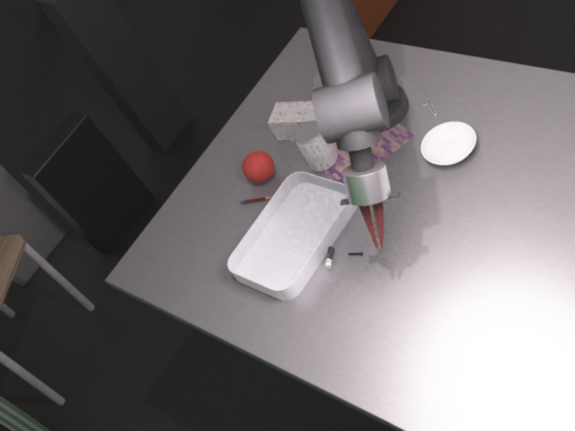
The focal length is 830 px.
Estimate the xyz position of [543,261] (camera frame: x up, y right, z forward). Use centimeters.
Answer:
(-9.0, 50.3, 164.4)

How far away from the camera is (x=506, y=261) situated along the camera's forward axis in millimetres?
1676

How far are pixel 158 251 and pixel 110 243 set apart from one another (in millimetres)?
1251

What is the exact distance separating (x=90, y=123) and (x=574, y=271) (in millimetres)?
1970

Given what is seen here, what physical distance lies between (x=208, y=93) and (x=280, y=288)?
1.970 meters

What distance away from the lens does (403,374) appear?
1614mm

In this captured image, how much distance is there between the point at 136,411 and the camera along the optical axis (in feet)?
9.152

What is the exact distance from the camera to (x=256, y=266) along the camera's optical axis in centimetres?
191.7

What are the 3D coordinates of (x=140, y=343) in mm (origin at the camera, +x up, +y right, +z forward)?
(-453, -521, 2962)

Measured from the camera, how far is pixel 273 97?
2.256 meters

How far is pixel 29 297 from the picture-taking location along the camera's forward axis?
3329 mm

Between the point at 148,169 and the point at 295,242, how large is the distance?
173.2 cm

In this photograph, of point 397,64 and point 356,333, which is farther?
point 397,64

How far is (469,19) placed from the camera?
3305mm

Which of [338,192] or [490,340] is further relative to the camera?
[338,192]

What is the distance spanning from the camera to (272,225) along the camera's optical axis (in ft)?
6.477

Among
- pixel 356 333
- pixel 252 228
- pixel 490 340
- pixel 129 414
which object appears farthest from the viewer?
pixel 129 414
